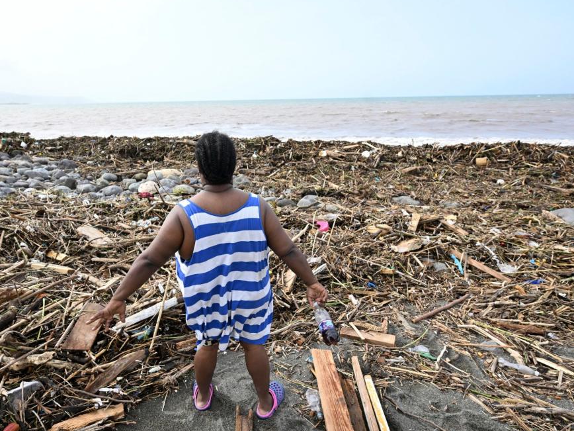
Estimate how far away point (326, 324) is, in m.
3.01
